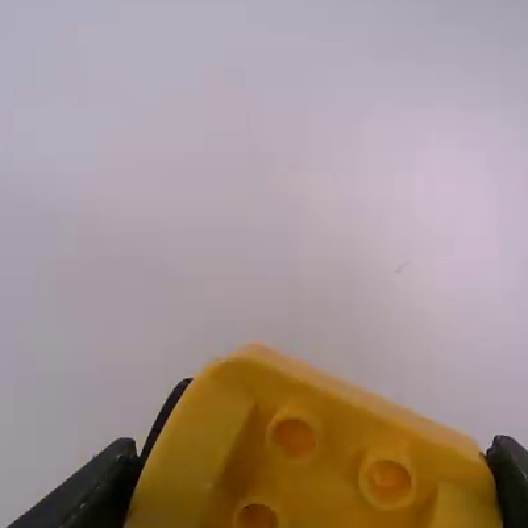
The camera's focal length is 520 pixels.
finger-to-yellow studded block at pixel (315,487) gap (cm):
1
